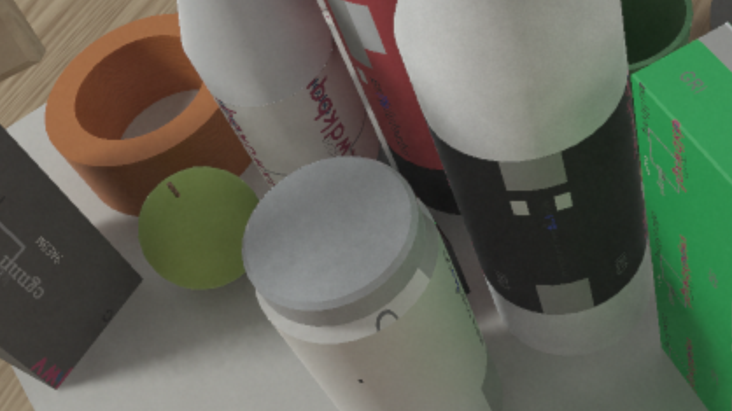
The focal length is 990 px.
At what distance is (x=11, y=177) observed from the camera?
1.502 feet

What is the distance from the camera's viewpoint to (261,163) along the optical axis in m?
0.475

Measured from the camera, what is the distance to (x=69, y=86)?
58.0 centimetres

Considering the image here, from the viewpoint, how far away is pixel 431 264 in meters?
0.339

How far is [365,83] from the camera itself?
45.5cm

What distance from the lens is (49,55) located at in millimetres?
682

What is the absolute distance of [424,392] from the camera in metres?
0.373

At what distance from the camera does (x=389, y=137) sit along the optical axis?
485 millimetres

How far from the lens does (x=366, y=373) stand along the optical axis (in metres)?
0.352

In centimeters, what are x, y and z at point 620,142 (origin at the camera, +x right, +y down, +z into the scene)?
(9.1, -2.3, 34.8)
